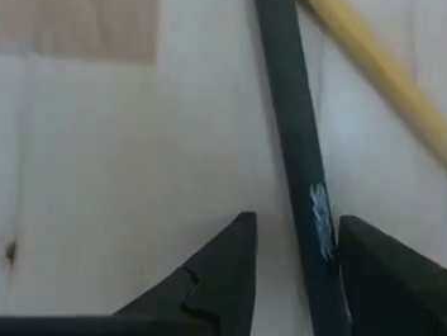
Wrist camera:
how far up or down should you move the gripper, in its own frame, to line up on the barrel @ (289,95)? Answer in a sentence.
Go 3.6 cm up.
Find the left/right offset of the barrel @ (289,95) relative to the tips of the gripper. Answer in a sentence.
It comes to 0.3 cm to the left.
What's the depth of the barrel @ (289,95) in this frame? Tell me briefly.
Approximately 9.7 cm.
